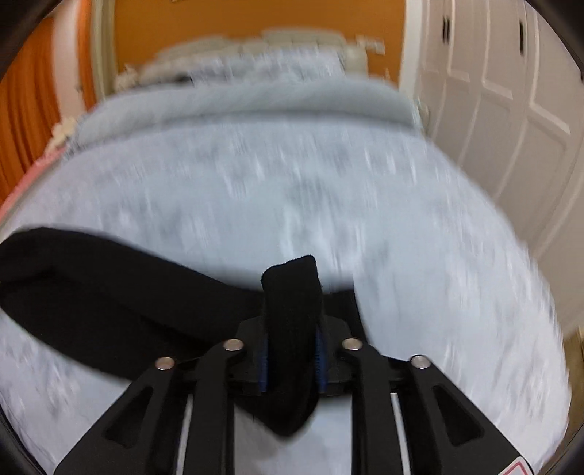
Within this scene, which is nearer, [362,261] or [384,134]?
[362,261]

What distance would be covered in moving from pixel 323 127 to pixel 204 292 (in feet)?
1.85

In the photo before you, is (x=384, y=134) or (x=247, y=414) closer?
(x=247, y=414)

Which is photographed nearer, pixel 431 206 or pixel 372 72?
pixel 431 206

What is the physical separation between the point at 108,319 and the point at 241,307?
0.16 m

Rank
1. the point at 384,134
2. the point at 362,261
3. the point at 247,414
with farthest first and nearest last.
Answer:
1. the point at 384,134
2. the point at 362,261
3. the point at 247,414

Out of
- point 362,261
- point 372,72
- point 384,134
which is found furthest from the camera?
point 372,72

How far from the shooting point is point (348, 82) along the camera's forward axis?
59.3 cm

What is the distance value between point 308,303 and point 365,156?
0.44 metres

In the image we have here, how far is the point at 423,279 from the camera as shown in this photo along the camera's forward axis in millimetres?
235

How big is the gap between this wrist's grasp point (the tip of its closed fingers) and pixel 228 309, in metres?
0.10

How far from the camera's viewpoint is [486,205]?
0.35 m

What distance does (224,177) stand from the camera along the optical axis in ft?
1.26

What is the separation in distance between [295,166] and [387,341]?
0.34 m

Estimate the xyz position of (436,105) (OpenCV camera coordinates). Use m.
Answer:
(1.102, -1.082, 1.240)

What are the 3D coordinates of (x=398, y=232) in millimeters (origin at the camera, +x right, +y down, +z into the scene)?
(143, -18, 288)

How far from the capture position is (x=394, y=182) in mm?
379

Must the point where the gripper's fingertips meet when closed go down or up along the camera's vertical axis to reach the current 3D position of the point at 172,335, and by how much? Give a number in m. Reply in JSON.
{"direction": "down", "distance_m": 0.048}

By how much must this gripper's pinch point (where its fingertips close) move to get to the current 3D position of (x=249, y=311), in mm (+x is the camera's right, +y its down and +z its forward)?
(-43, 24, 73)

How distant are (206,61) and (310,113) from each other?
0.90 meters

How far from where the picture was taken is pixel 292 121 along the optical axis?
62.0 centimetres

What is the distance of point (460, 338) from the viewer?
181 mm

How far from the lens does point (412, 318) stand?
202 millimetres

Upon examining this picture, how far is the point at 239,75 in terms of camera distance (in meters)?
0.91

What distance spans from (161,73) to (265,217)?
135.2 centimetres

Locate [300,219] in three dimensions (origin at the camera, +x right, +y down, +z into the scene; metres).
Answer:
(0.010, -0.036, 0.304)

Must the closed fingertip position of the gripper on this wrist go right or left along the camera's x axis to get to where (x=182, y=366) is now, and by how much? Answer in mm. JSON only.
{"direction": "left", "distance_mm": 44}
